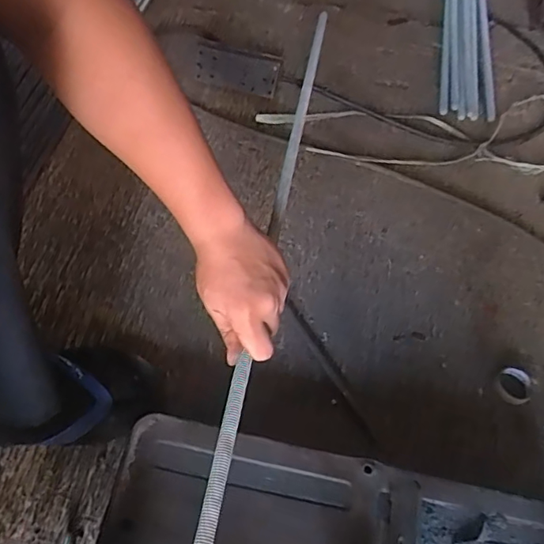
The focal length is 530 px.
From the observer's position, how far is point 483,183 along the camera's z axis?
0.818 metres

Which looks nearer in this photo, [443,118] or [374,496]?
[374,496]

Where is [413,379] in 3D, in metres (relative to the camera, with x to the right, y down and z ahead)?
(0.165, 0.127, 0.639)

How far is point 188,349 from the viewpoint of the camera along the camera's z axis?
0.609 metres

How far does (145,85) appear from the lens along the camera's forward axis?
1.130 ft

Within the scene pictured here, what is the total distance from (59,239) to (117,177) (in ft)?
0.401

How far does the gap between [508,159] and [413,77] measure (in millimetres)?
211

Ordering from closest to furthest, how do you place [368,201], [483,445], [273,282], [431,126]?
[273,282]
[483,445]
[368,201]
[431,126]

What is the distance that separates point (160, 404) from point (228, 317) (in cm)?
15.6

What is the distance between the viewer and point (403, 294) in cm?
69.8

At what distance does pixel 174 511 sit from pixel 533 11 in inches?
43.67

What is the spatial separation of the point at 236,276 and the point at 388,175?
1.452ft

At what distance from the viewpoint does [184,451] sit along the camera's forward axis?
48.0 centimetres

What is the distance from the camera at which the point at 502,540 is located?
1.575 ft

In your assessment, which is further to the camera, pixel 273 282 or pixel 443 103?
pixel 443 103

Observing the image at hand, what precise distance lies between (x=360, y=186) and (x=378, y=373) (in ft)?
0.950

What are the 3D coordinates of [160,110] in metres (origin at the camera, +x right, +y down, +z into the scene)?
(-0.076, -0.109, 0.357)

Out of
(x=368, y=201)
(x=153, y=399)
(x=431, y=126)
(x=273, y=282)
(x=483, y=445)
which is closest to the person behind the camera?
(x=273, y=282)

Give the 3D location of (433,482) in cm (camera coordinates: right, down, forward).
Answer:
(14.8, 19.5, 50.0)

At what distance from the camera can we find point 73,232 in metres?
0.691

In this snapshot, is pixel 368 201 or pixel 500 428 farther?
pixel 368 201

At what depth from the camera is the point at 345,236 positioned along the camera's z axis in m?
0.739

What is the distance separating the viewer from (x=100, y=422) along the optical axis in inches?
20.40
